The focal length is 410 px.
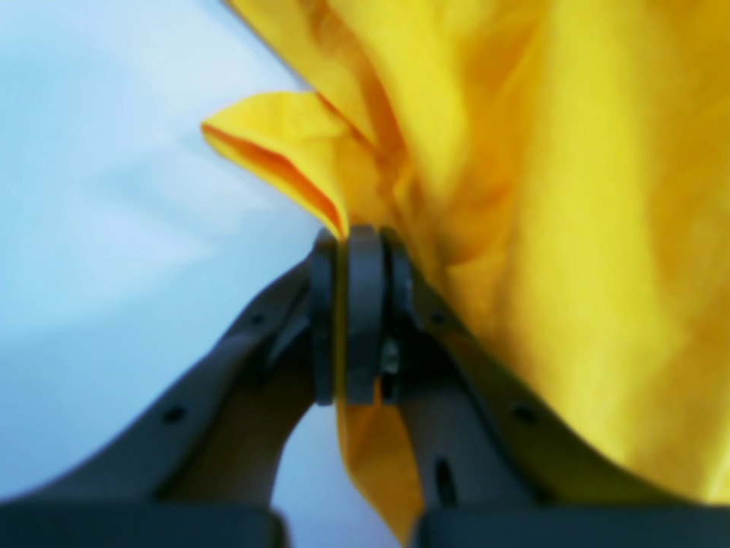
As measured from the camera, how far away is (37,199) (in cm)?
12.5

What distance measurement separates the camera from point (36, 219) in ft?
0.41

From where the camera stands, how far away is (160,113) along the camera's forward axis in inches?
4.64

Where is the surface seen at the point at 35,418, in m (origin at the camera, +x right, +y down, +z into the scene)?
(-0.113, 0.050, 0.138)

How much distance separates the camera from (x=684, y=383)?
12.1 cm

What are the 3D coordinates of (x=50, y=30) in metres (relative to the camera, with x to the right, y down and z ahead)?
(-0.092, -0.071, 0.117)

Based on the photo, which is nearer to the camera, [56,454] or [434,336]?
[434,336]

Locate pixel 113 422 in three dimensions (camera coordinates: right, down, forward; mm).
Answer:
(-84, 50, 134)

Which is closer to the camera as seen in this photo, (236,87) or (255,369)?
(255,369)

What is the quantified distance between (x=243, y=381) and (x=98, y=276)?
88mm

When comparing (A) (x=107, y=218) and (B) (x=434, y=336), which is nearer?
(B) (x=434, y=336)

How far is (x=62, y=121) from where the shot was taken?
0.396 feet

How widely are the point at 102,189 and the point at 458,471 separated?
124mm

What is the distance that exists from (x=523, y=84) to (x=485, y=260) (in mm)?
50

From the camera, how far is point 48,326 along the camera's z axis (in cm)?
13.2

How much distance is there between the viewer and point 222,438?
0.202 feet

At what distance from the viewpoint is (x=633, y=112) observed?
115mm

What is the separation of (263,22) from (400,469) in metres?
0.13

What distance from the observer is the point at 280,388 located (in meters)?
0.08

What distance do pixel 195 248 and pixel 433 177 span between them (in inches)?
2.87
